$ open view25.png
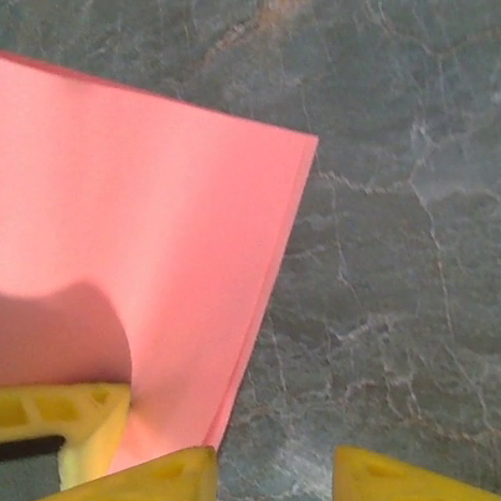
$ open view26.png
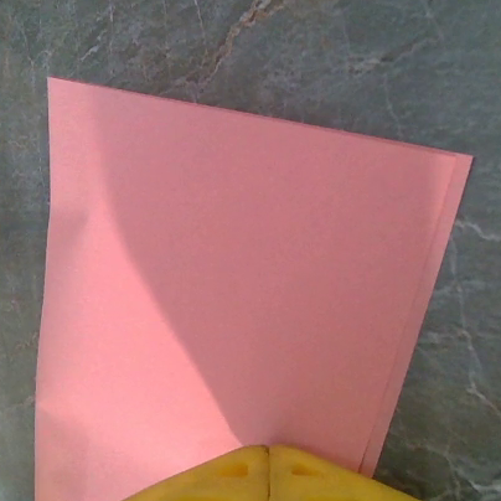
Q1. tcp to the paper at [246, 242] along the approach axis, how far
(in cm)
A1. About 1.7 centimetres, forward only.

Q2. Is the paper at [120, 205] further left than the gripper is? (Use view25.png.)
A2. yes

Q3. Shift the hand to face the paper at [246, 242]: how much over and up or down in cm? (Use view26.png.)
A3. You'd go 0.6 centimetres left and 4.0 centimetres up.

